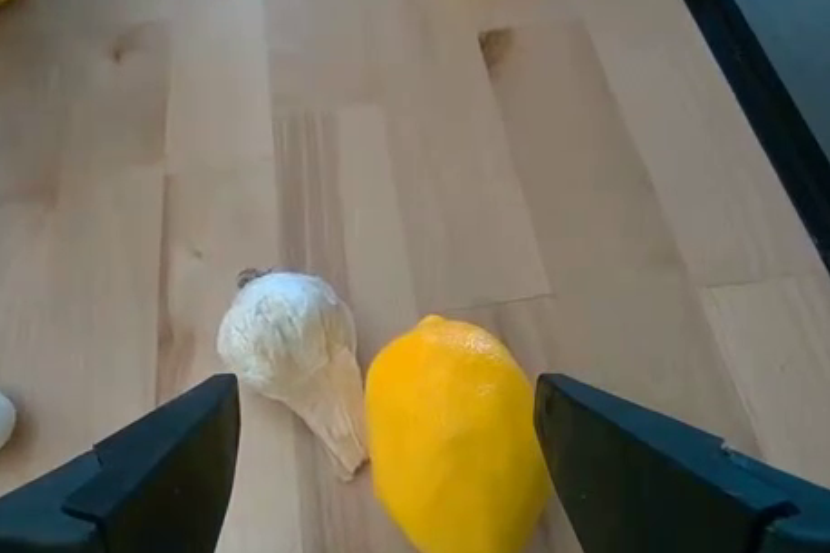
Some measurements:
Query: If the arm must stay on the far side of the yellow lemon near (x=457, y=457) from the garlic bulb near (x=287, y=338), which side of the yellow lemon near (x=457, y=457) should it be on, left or right?
Result: right
Query: With x increasing toward the image's left edge, which of the garlic bulb near (x=287, y=338) or the yellow lemon near (x=457, y=457) has the smaller x?
Result: the yellow lemon
